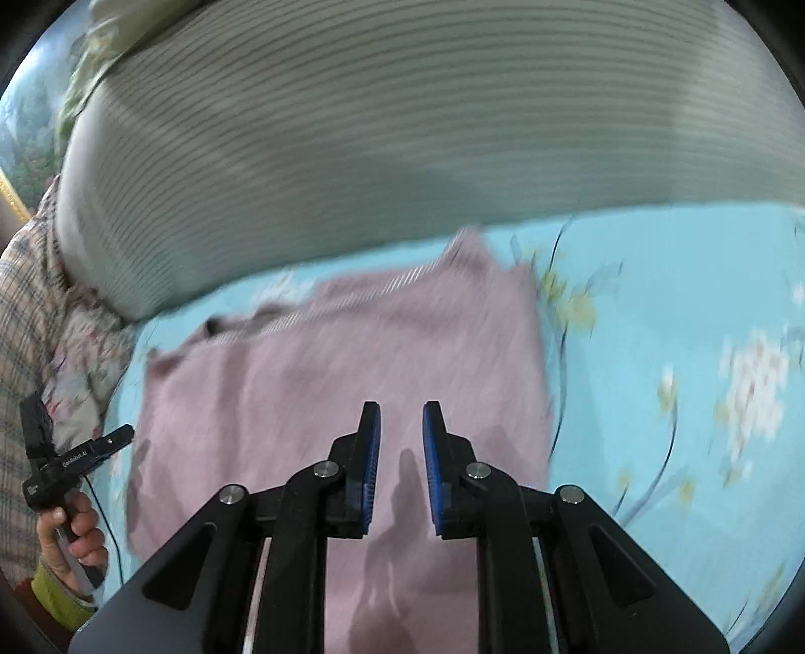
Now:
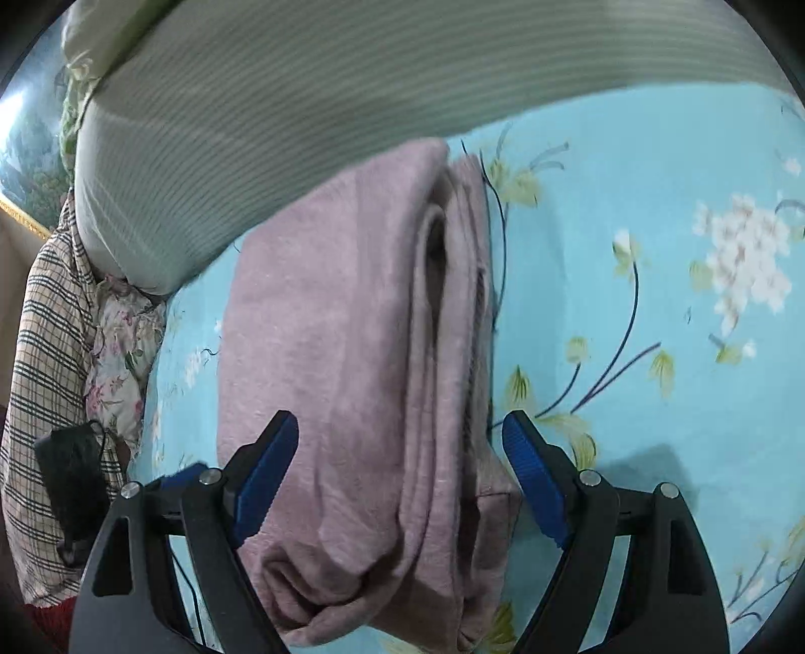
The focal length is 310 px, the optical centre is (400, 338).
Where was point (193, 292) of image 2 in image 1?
[172, 326]
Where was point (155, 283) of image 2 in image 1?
[128, 304]
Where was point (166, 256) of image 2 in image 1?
[146, 281]
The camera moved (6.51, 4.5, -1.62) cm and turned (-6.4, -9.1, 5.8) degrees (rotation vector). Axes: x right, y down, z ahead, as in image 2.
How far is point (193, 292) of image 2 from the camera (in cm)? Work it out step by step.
In image 1: (172, 326)
Lens distortion: too large to triangulate
Depth by eye ≈ 42.1 cm
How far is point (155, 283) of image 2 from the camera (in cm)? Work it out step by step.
In image 1: (128, 304)
Lens distortion: too large to triangulate
Depth by eye ≈ 43.7 cm
